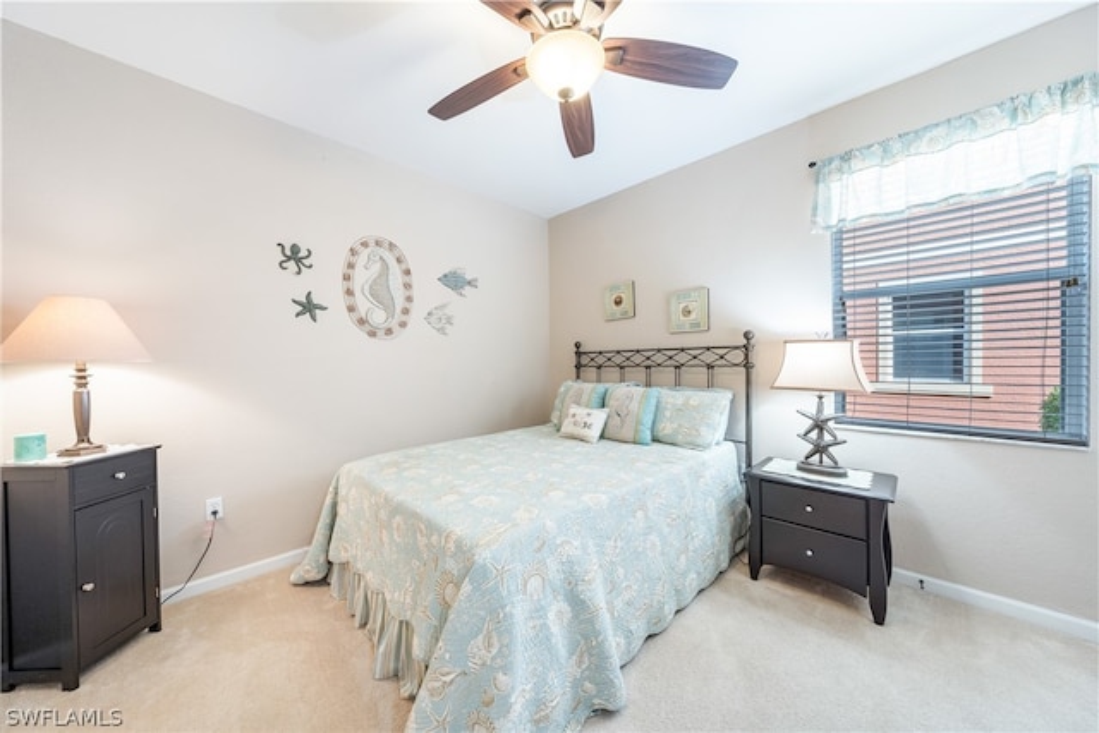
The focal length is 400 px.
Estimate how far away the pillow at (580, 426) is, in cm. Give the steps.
Edges: (562, 419), (603, 429)
True size ≈ 28.4 cm
Size in the image = √((603 - 562)² + (429 - 419)²) = 42 px
Distance = focal length × true size / size in the image = 400 × 28.4 / 42 = 270.5 cm
